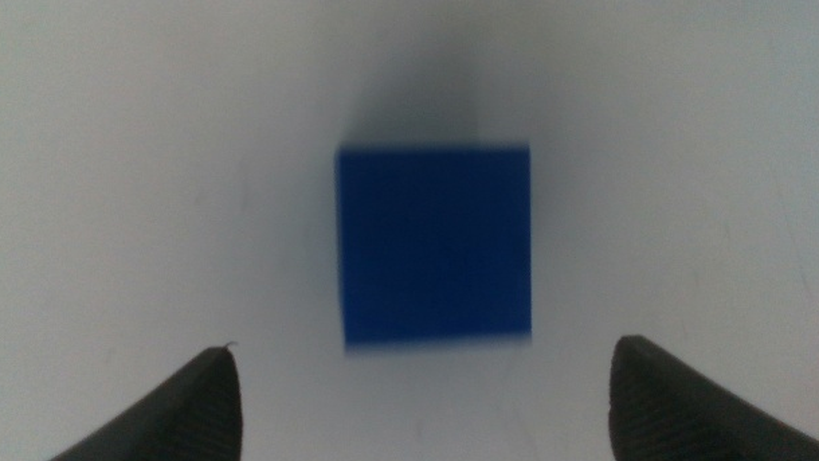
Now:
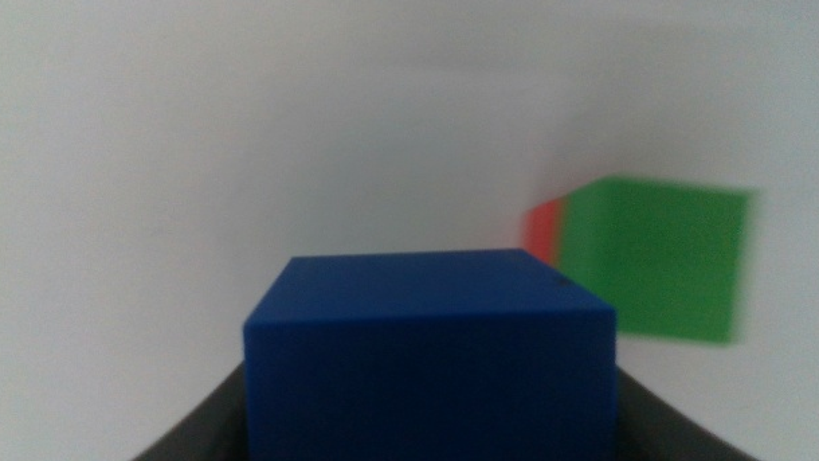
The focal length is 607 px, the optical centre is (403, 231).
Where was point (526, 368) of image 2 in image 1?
moved
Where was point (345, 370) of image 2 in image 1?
moved
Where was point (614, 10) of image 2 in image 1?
out of view
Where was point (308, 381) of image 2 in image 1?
moved
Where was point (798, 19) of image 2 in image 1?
out of view
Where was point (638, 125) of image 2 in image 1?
out of view
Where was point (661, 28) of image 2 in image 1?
out of view
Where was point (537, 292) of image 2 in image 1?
on the gripper
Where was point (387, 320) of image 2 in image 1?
on the gripper
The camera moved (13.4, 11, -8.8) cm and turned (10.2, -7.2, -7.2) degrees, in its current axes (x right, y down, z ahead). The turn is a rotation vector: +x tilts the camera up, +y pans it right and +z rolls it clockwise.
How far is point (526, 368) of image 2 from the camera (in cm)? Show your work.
Same point in image 1: it moved, so can't triangulate
Estimated depth ~ 8.9 cm
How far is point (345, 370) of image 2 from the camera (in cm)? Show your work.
Same point in image 1: it moved, so can't triangulate
Estimated depth ~ 8.7 cm
